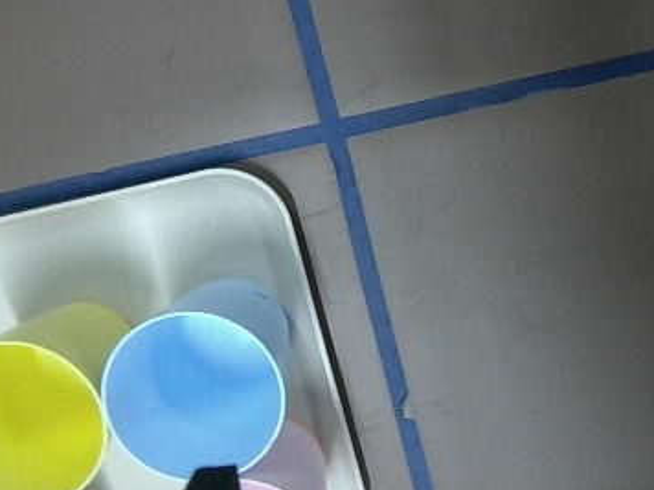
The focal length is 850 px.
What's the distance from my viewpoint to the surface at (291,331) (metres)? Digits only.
0.456
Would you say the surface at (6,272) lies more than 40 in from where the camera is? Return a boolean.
false
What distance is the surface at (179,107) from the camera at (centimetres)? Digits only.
43.5
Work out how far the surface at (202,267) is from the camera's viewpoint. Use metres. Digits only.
0.452
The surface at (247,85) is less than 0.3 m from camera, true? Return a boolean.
false
